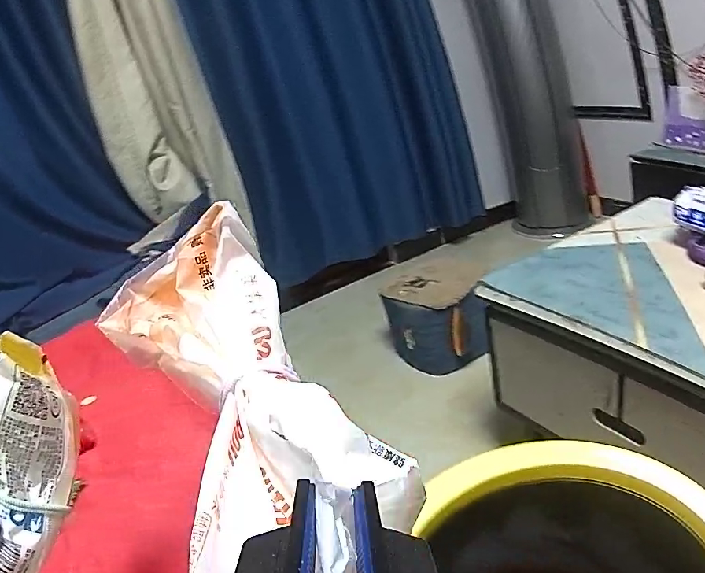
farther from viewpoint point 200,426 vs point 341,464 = point 200,426
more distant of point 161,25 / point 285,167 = point 285,167
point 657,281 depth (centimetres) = 70.1
